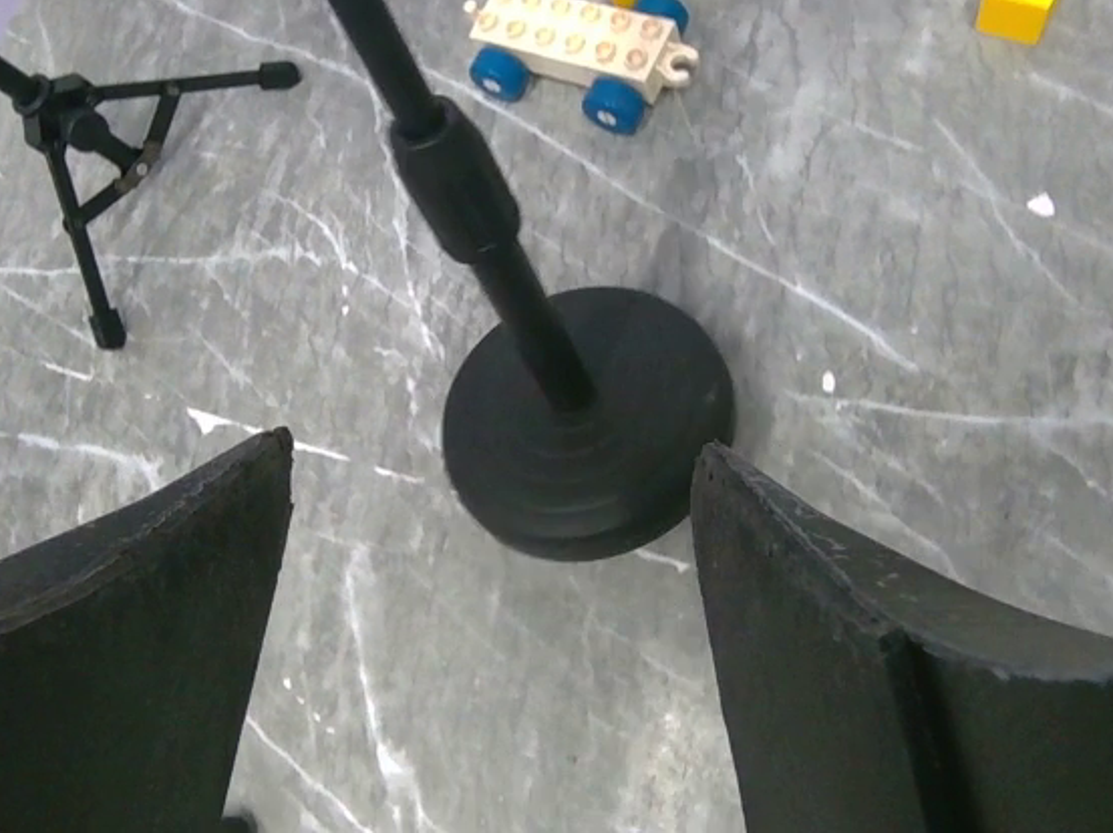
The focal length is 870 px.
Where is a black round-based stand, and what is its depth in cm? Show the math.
Position in the image: (568, 479)
Edge pixels: (461, 499), (718, 352)
Apparent size = sqrt((718 - 461)^2 + (499 - 352)^2) = 296 px
True size: about 11.3 cm
Distance from the camera = focal length * true size / apparent size = 870 * 11.3 / 296 = 33.2 cm
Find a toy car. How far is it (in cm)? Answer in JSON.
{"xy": [584, 43], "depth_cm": 39.2}
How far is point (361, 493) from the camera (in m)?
0.396
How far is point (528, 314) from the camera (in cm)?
26.7
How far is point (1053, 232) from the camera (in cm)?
33.1
